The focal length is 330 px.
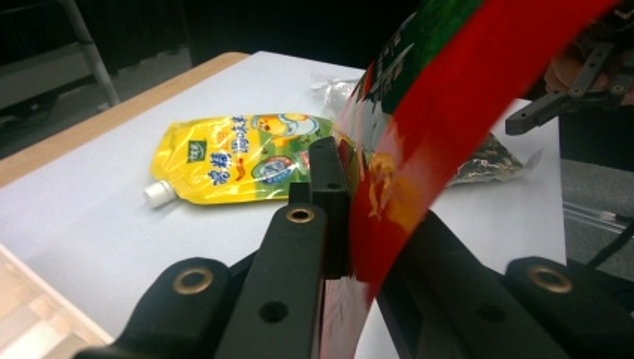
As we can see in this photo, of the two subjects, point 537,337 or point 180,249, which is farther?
point 180,249

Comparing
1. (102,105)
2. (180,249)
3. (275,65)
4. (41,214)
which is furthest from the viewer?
(102,105)

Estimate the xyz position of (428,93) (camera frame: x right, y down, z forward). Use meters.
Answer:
(0.019, -0.015, 0.056)

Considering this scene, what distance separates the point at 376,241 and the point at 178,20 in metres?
2.877

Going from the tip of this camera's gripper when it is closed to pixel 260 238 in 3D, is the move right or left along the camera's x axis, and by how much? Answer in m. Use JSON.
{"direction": "left", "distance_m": 0.053}

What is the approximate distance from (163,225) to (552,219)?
1.171ft

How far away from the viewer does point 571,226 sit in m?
1.211

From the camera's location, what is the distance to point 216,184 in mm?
319

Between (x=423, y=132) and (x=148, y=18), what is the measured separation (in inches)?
107.65

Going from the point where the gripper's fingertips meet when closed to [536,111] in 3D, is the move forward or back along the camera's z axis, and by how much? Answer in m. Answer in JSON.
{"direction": "forward", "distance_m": 0.133}

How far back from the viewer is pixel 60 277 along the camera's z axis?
0.250 metres

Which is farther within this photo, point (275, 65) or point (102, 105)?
point (102, 105)

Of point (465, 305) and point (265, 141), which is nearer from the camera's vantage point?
point (465, 305)

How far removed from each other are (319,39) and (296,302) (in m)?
1.108

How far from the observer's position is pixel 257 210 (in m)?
0.306

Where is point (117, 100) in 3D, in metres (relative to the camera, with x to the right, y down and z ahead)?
(-1.068, -0.422, 1.724)

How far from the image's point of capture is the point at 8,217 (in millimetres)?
299

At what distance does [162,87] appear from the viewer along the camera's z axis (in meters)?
0.557

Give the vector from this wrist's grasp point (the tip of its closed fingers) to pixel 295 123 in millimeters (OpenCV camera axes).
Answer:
(-30, -61, 273)

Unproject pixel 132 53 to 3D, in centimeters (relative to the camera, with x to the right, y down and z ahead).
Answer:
(-128.1, -87.9, 223.4)

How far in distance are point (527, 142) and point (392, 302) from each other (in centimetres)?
40.4

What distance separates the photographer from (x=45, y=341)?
209 millimetres

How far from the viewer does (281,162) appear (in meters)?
0.332

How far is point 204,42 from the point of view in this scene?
143.7cm

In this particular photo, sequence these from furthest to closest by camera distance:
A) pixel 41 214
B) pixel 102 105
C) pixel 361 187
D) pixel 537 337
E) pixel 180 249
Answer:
pixel 102 105 > pixel 41 214 > pixel 180 249 > pixel 361 187 > pixel 537 337

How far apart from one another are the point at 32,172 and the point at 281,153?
10.79 inches

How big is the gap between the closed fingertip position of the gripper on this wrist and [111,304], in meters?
0.220
